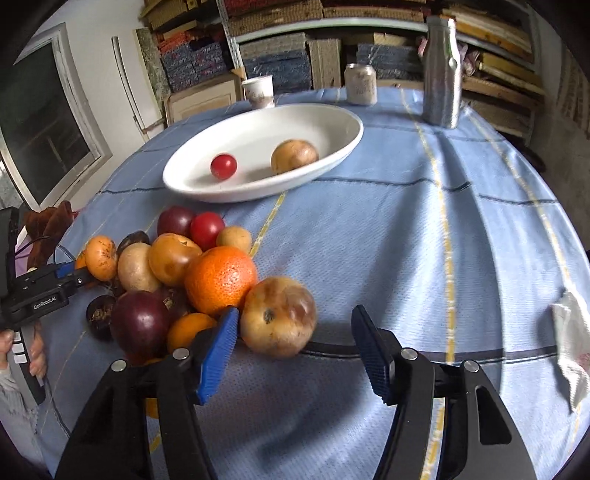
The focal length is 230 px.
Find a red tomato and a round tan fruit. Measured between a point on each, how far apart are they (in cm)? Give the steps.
Red tomato: pixel (224, 165), depth ≈ 22.7 cm
Round tan fruit: pixel (279, 317), depth ≈ 10.7 cm
Difference in the image plane ≈ 14.4 cm
Depth difference = 22.7 − 10.7 = 12.0 cm
Straight-line distance = √(difference in the image plane² + depth difference²) = √(14.4² + 12.0²) = 18.7 cm
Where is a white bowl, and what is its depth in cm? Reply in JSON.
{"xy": [250, 135], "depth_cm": 32.6}
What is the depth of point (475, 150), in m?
0.233
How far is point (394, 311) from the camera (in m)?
0.120
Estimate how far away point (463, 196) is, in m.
0.172
